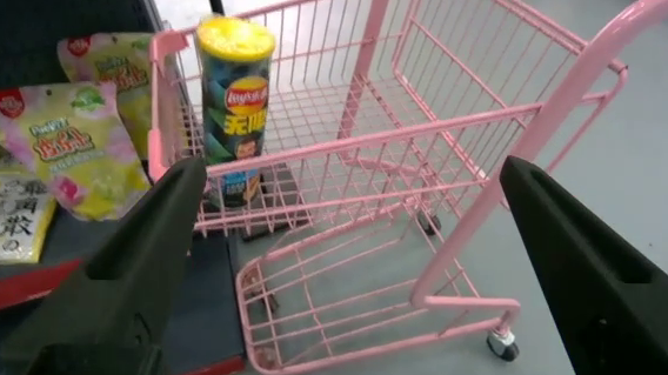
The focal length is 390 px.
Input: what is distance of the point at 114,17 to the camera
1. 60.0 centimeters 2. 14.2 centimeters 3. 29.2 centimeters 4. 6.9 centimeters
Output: 1
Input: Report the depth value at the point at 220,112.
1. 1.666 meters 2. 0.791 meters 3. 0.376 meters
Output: 3
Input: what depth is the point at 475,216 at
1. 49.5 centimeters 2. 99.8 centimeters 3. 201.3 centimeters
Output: 1
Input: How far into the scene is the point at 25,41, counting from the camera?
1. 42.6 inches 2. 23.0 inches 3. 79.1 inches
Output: 2
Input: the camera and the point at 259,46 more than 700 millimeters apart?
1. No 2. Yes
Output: 1
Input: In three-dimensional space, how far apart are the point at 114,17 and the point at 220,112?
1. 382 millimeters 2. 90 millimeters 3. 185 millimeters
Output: 1
